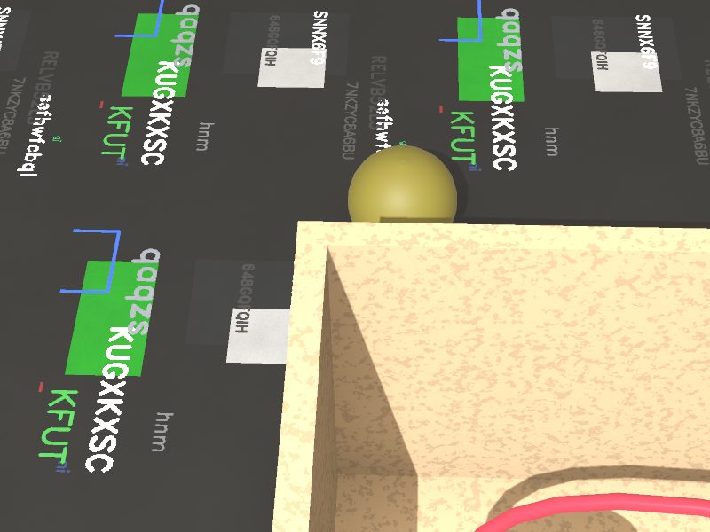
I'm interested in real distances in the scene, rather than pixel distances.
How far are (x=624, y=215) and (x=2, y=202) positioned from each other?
0.339 m

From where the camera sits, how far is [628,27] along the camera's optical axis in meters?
0.836

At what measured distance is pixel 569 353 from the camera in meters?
0.558

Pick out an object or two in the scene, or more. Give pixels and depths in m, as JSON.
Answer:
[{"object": "ball", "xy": [402, 188], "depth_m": 0.685}]

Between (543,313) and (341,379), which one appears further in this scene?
(341,379)

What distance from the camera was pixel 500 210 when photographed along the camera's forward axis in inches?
29.34

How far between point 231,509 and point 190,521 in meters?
0.019

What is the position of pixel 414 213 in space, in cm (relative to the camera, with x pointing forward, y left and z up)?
(68.6, -2.9, 2.6)

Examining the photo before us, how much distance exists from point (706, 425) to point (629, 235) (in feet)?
0.418

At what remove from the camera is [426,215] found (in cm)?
68.8

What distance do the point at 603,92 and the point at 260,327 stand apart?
0.256 m

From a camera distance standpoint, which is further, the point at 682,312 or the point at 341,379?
the point at 341,379

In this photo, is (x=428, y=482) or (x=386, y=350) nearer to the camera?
(x=386, y=350)

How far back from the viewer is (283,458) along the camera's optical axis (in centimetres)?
45.3

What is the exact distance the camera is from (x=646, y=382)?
572 mm

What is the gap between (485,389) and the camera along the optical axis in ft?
1.906

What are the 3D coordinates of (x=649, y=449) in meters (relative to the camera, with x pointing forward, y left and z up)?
(0.613, -0.131, -0.082)

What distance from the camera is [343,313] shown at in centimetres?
54.3
